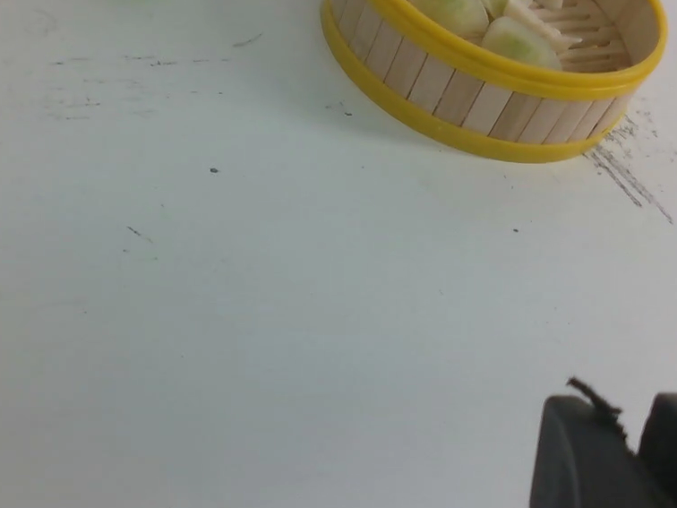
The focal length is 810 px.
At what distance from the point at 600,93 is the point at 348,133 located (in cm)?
15.0

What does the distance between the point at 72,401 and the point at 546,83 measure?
0.311 metres

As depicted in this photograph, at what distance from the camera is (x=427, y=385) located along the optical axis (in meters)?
0.390

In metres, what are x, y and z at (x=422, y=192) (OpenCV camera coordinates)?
(0.049, -0.036, 0.474)

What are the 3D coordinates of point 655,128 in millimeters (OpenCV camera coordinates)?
(225, -89, 585)

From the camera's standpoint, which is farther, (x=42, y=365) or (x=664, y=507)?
(x=42, y=365)

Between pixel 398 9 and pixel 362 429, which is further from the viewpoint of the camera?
pixel 398 9

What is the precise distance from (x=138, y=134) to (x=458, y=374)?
0.212 meters

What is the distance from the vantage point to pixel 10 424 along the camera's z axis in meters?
0.320

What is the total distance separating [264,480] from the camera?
1.104 ft

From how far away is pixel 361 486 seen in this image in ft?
1.140

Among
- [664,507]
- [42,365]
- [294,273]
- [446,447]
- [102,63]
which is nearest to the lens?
[664,507]

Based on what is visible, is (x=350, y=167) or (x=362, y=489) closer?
(x=362, y=489)

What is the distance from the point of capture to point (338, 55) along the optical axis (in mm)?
524

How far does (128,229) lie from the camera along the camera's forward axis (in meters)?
0.395

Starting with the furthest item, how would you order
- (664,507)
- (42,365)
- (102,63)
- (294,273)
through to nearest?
(102,63)
(294,273)
(42,365)
(664,507)

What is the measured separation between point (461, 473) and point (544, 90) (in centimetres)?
22.9

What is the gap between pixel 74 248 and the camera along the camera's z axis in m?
0.379

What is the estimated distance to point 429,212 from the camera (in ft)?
1.527

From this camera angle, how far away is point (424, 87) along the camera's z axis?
485 millimetres

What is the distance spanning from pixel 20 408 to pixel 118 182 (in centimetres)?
13.3

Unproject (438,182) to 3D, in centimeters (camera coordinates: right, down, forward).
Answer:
(5.9, -4.3, 48.3)

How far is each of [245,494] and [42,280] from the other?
0.134m
